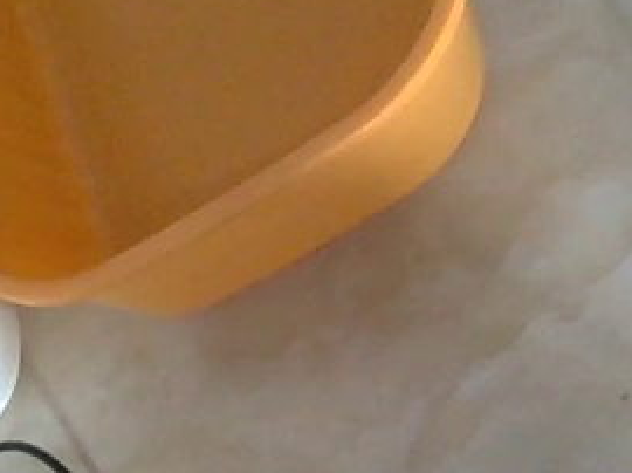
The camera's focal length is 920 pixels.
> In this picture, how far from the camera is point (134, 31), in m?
It's 0.333 m away.
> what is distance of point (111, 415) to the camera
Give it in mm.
290 mm.
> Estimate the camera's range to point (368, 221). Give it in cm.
It's 27.6 cm away.
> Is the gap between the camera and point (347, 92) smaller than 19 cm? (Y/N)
N
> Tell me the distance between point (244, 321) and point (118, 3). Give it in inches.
I get 5.3 in.
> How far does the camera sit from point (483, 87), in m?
Its depth is about 0.275 m.
